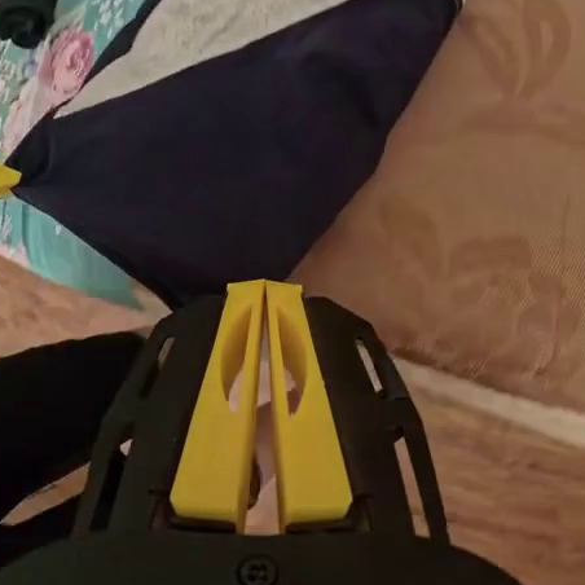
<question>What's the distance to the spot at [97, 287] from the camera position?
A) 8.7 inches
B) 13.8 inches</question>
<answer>B</answer>
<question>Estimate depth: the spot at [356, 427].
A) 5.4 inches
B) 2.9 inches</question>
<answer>B</answer>
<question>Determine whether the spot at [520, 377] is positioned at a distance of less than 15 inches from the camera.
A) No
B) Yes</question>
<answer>B</answer>
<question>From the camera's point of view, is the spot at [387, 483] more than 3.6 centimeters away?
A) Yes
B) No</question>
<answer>A</answer>
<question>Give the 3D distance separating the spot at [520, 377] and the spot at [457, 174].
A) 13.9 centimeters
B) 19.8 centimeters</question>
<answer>A</answer>
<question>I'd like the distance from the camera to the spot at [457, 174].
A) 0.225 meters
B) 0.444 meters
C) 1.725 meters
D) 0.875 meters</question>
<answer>A</answer>
